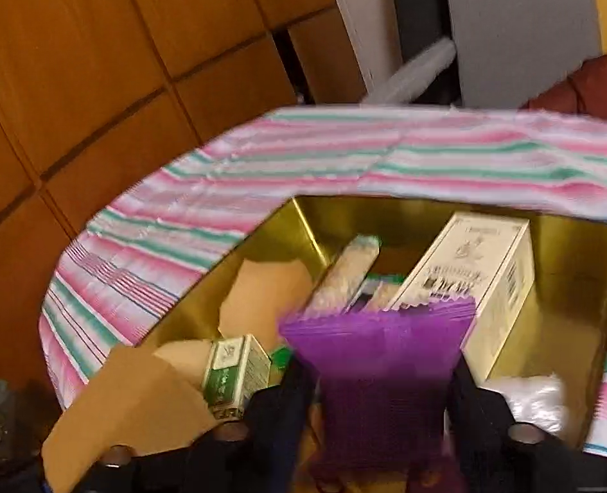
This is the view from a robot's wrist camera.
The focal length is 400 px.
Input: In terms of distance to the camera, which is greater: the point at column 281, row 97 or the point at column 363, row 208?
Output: point at column 281, row 97
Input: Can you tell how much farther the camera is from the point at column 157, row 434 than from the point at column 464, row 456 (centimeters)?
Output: 5.8
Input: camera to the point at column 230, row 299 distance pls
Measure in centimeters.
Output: 29.6
